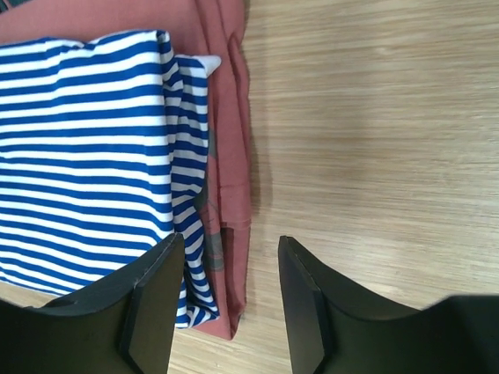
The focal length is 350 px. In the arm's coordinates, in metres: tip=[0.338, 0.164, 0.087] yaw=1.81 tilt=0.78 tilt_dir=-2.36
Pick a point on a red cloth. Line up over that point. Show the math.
Red cloth: pixel (203, 20)
Spot straight below the gripper: (285, 206)
Gap right in the picture ≈ -0.041 m
Gap up in the picture ≈ 0.105 m
Picture right, in the arm's axes = (cos(yaw), sin(yaw)) = (cos(1.81), sin(1.81)) = (-0.237, 0.972)
Picture up, in the arm's axes = (-sin(yaw), cos(yaw)) = (-0.972, -0.237)
Move = gap right × picture right + gap up × picture up = -0.041 × (-0.237, 0.972) + 0.105 × (-0.972, -0.237) = (-0.092, -0.065) m
Goal = tip + move = (0.338, 0.164) + (-0.092, -0.065) = (0.246, 0.099) m
Length of the move = √((-0.092)² + (-0.065)²) = 0.113 m
Already lined up (within 0.02 m)? 0.113 ≥ 0.02, so no
